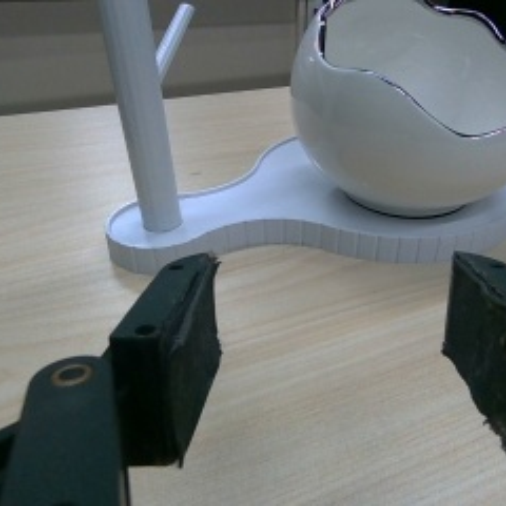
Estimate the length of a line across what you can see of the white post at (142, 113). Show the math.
True size ≈ 1.8 cm
Opposite edges: (122, 117), (163, 110)
Apparent size = sqrt((163 - 122)^2 + (117 - 110)^2) = 42 px
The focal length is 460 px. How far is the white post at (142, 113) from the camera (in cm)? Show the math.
Distance = focal length * true size / apparent size = 460 * 1.8 / 42 = 19.7 cm
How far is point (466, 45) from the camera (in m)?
0.269
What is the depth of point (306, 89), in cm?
21.7
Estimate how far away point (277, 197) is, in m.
0.262
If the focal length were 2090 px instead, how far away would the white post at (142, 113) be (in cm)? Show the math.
Distance = focal length * true size / apparent size = 2090 * 1.8 / 42 = 89.6 cm
